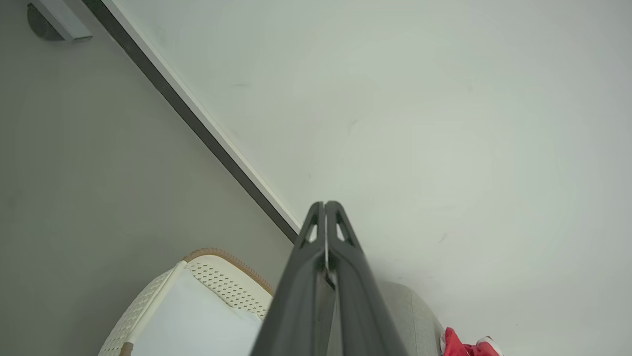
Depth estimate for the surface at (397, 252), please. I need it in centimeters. 76.7cm
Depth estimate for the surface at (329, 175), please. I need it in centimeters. 66.5cm
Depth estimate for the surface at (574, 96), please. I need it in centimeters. 45.7cm
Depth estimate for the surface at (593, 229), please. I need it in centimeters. 59.0cm
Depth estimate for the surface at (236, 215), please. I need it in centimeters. 67.7cm
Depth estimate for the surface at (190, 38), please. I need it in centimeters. 54.6cm
